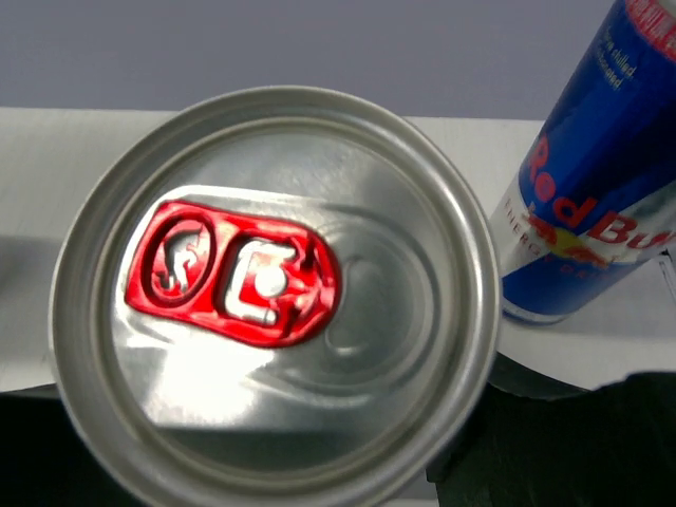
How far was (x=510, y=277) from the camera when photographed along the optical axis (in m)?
0.163

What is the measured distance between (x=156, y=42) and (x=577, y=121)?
317mm

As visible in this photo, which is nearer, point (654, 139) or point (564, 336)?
point (654, 139)

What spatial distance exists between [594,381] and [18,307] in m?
0.246

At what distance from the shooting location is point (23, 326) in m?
0.173

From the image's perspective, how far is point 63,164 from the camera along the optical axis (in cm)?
21.4

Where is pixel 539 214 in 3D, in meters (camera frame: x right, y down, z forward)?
(0.062, -0.012, 0.133)

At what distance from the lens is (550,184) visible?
124 millimetres

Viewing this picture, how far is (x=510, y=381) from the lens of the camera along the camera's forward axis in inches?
2.83

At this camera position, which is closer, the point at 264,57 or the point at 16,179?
the point at 16,179

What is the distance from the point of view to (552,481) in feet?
0.153

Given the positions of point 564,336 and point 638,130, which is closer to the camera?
point 638,130

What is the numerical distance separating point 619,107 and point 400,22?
0.890ft

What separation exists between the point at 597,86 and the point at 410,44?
0.263 m

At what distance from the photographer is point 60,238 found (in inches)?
7.60

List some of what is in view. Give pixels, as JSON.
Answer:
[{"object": "gripped can", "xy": [275, 296]}]

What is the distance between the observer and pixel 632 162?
4.00 inches

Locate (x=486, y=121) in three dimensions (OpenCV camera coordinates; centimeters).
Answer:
(8.1, -7.5, 23.9)
